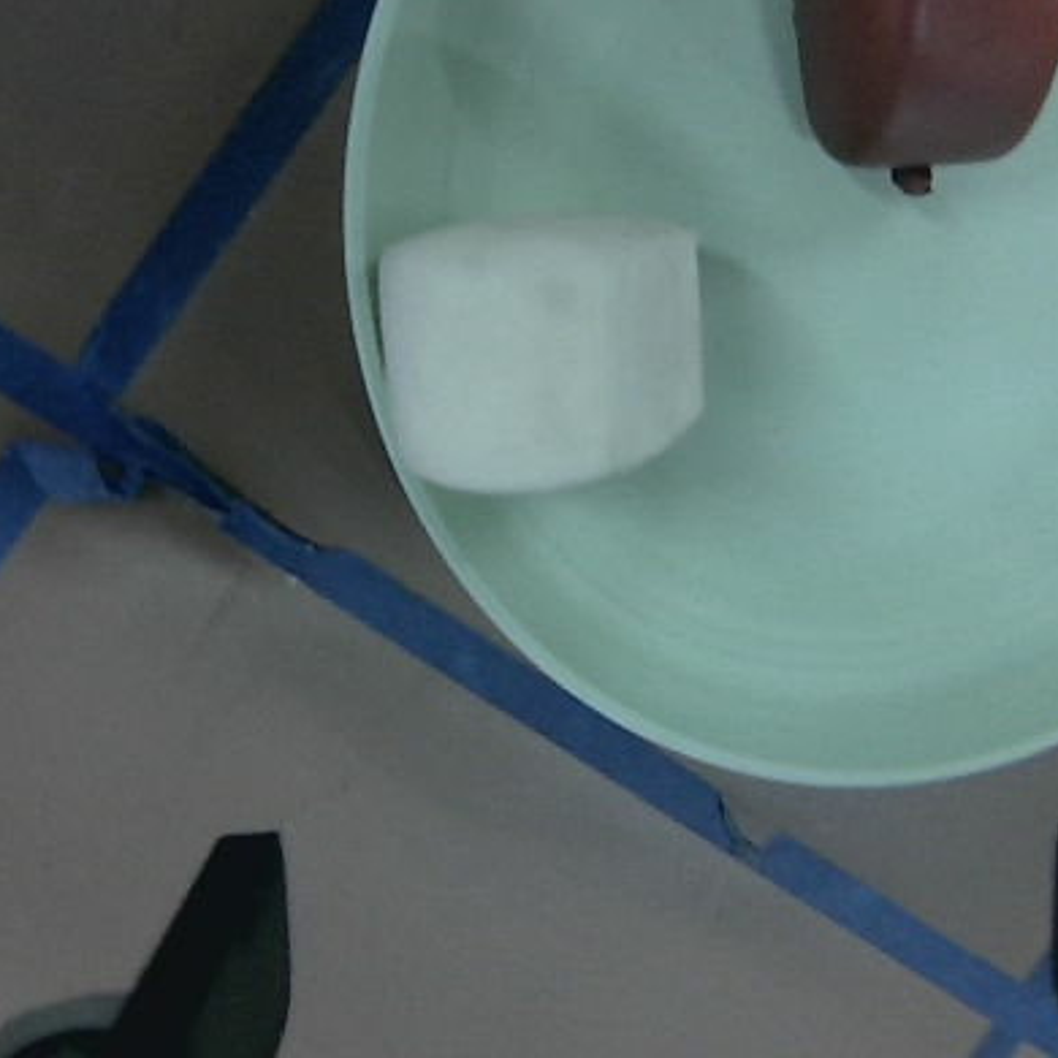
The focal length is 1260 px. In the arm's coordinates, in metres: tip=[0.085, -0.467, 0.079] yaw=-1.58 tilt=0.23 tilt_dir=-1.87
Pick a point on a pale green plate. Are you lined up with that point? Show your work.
Pale green plate: at (1034, 413)
Going straight down, the gripper lands at: (573, 707)
Gap right in the image ≈ 0.099 m
Gap up in the image ≈ 0.039 m
Image right, in the arm's axes = (cos(yaw), sin(yaw)) = (cos(-1.58), sin(-1.58)) = (-0.009, -1.000)
Image up, in the arm's axes = (-sin(yaw), cos(yaw)) = (1.000, -0.009)
Move = gap right · image right + gap up · image up = 0.099 · (-0.009, -1.000) + 0.039 · (1.000, -0.009) = (0.038, -0.099) m
Goal = tip + move = (0.085, -0.467) + (0.038, -0.099) = (0.123, -0.566) m
Length of the move = √(0.038² + (-0.099)²) = 0.106 m
Lined up (within 0.02 m)? 0.106 ≥ 0.02, so no
